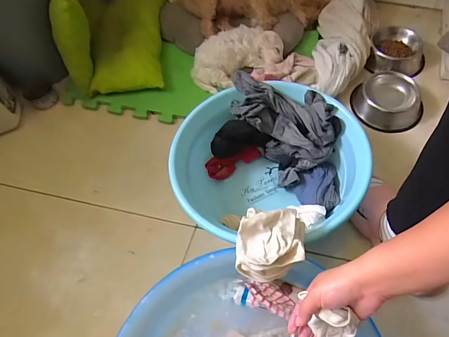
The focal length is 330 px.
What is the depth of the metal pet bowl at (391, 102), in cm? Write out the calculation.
Edges: (349, 102), (422, 102)
Real span: about 17.2 cm
Apparent span = 422 - 349 = 73 px
Distance = focal length * real span / apparent span = 330 * 17.2 / 73 = 77.8 cm
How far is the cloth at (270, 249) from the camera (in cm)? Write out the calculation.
Edges: (268, 210), (268, 282)
Real span: about 9.7 cm
Apparent span = 282 - 210 = 72 px
Distance = focal length * real span / apparent span = 330 * 9.7 / 72 = 44.5 cm
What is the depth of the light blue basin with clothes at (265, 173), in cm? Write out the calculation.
Edges: (168, 162), (373, 162)
Real span: about 38.7 cm
Apparent span = 373 - 168 = 205 px
Distance = focal length * real span / apparent span = 330 * 38.7 / 205 = 62.3 cm
